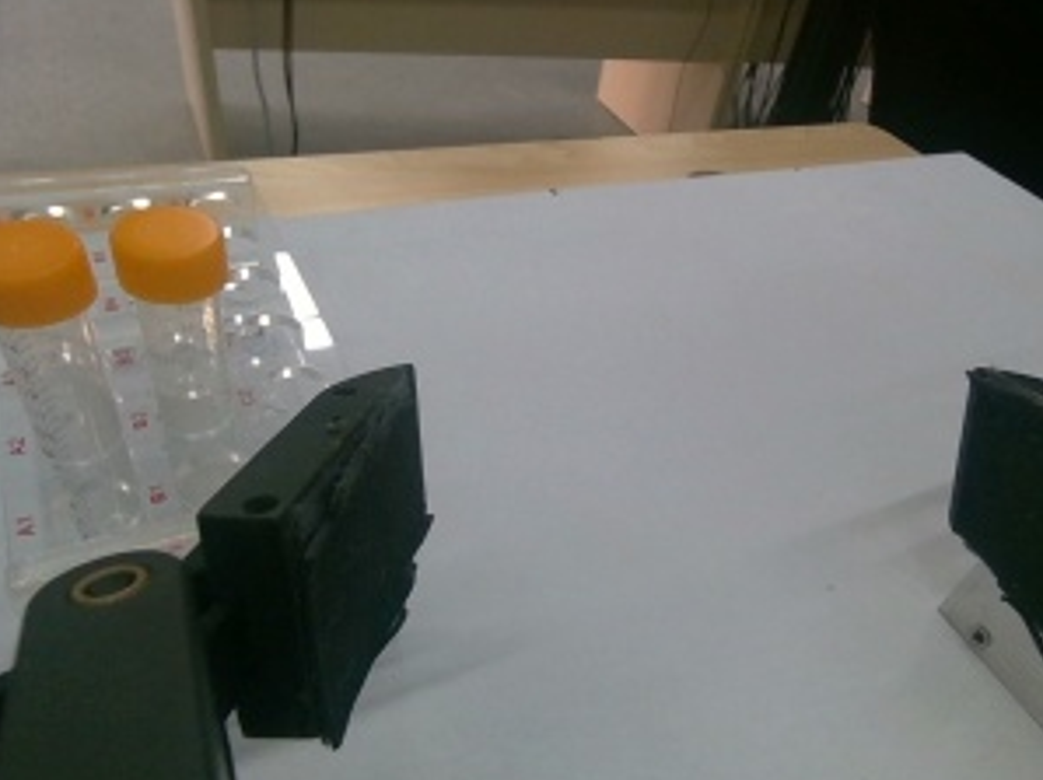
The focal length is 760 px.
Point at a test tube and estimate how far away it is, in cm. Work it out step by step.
Pixel: (15, 260)
Opposite edges: (1, 225), (141, 514)
Size in the image = sqrt((141 - 1)^2 + (514 - 225)^2) = 321 px
True size: about 6.3 cm
Depth = focal length * true size / size in the image = 760 * 6.3 / 321 = 14.9 cm
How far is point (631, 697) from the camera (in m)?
0.229
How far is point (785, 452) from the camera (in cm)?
32.4
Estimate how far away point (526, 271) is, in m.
0.386
